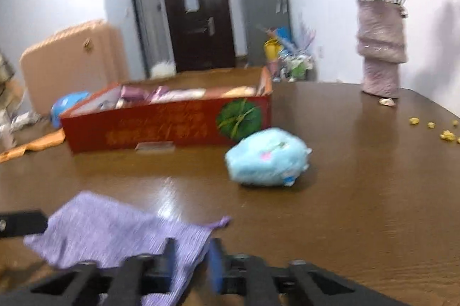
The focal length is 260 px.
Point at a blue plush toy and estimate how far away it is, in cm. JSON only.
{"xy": [270, 157], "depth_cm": 23.5}
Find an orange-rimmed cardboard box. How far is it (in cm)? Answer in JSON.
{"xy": [221, 118], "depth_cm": 31.8}
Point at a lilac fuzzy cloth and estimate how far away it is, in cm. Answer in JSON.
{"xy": [105, 231], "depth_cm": 20.1}
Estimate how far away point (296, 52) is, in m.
1.971
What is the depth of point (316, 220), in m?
0.202
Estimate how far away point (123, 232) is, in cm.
20.0
